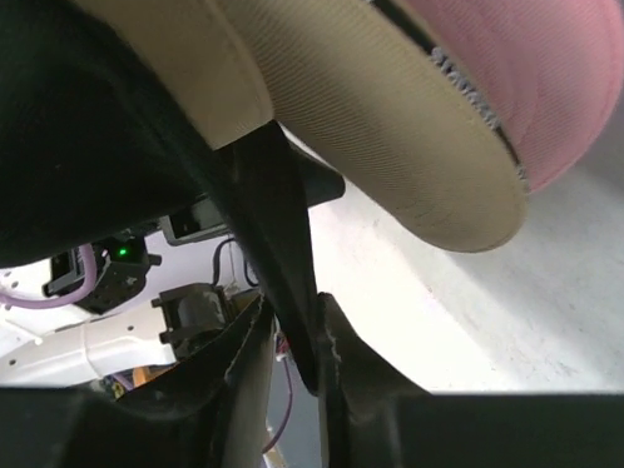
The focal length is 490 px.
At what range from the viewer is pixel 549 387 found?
0.206 m

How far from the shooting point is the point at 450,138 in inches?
3.93

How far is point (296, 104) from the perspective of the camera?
106 mm

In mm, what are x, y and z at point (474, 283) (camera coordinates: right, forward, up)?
(80, 241, -25)

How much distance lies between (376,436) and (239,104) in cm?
8.2

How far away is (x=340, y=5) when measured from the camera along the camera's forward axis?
7.8 cm

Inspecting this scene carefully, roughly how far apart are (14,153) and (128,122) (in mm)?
20

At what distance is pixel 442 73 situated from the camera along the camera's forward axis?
85mm

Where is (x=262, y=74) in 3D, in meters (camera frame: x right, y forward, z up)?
(-0.010, 0.099, 0.032)

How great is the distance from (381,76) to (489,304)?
0.173 metres

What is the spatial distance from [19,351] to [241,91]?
0.527 metres

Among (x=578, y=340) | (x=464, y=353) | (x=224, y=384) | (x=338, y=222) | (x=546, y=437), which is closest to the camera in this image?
(x=546, y=437)

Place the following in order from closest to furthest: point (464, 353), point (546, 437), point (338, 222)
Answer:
1. point (546, 437)
2. point (464, 353)
3. point (338, 222)

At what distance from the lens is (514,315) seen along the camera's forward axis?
218 mm

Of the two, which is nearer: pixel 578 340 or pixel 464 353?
pixel 578 340

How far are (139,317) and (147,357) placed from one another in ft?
0.148

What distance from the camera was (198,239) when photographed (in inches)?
12.17

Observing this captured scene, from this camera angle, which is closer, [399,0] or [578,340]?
[399,0]

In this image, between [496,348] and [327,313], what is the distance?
14.7 cm

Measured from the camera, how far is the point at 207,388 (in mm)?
76

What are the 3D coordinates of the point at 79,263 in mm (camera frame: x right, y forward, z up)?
(-191, 402, -24)

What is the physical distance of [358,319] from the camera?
0.400 metres

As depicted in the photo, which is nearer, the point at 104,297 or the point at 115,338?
the point at 104,297
